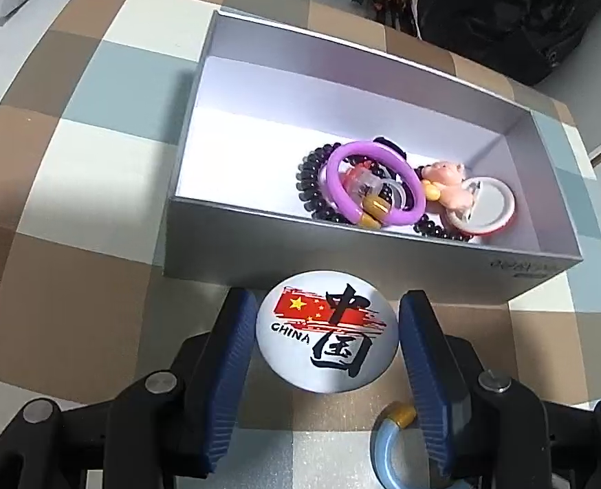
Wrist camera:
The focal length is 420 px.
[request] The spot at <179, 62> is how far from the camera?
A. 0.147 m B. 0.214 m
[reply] B
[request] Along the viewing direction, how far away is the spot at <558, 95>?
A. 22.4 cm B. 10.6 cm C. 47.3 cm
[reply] C
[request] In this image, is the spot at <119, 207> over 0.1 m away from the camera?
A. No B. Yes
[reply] B
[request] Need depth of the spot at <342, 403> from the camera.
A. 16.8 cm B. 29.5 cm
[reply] A
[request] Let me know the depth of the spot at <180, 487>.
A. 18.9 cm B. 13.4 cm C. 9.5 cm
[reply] B
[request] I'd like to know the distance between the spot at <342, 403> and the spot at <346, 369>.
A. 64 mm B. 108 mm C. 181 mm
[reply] A
